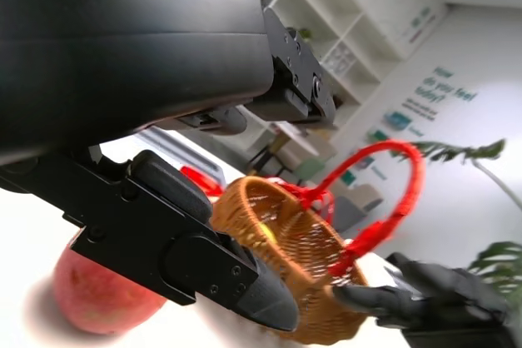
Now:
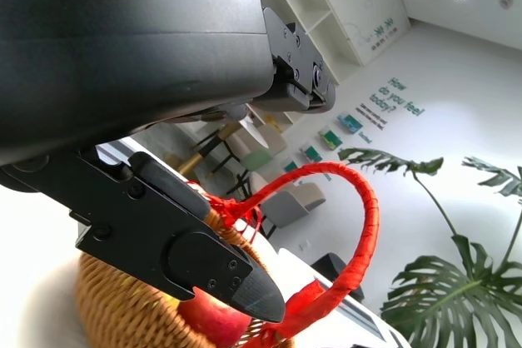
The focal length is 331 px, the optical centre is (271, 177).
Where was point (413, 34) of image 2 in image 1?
[452, 20]
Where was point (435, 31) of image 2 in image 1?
[476, 11]
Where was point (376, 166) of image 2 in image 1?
[431, 158]
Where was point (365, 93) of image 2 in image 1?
[410, 87]
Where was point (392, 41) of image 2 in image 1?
[431, 30]
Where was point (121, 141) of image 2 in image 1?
[203, 155]
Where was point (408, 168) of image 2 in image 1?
[466, 155]
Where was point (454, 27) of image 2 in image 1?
[498, 2]
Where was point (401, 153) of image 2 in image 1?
[456, 141]
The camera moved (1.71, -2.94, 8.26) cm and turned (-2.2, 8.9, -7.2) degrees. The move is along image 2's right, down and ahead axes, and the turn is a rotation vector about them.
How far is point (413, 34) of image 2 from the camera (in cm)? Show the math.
Match in image 1: (452, 20)
Lens distortion: small
Corrected for the turn = (452, 20) rotated by (2.2, -8.9, 7.2) degrees = (410, 36)
Parallax in x = 410 - 413 = -3 px, too small to triangulate
Depth: about 371.7 cm
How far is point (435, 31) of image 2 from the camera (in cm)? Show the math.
Match in image 1: (476, 11)
Lens distortion: small
Corrected for the turn = (476, 11) rotated by (2.2, -8.9, 7.2) degrees = (432, 32)
Parallax in x = 432 - 435 = -3 px, too small to triangulate
Depth: about 355.9 cm
